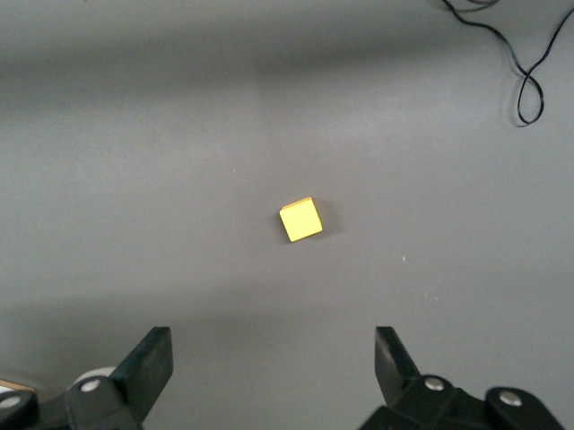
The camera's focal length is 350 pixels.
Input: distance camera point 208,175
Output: Approx. 0.57 m
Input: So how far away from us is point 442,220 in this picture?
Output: Approx. 0.56 m
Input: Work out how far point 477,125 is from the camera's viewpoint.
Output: Approx. 0.53 m
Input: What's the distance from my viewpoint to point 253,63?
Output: Approx. 0.54 m
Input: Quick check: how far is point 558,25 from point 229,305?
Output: Approx. 0.67 m
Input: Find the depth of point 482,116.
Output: Approx. 0.53 m
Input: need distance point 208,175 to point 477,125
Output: Approx. 0.43 m
